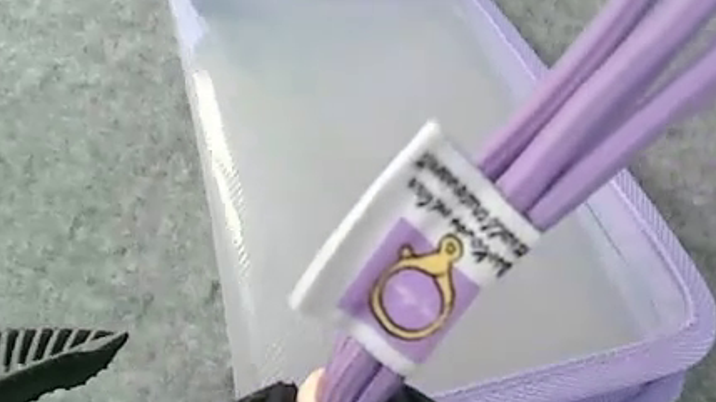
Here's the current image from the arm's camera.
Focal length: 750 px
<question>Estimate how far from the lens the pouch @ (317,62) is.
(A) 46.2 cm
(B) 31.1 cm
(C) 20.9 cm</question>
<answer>(B) 31.1 cm</answer>
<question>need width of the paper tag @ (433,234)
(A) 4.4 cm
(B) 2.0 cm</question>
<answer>(B) 2.0 cm</answer>
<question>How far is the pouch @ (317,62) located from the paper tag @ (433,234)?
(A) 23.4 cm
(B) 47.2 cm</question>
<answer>(A) 23.4 cm</answer>
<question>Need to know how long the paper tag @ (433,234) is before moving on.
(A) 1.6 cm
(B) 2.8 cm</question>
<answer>(B) 2.8 cm</answer>
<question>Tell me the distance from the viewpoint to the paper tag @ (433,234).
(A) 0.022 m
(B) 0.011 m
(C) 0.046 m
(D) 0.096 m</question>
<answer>(D) 0.096 m</answer>
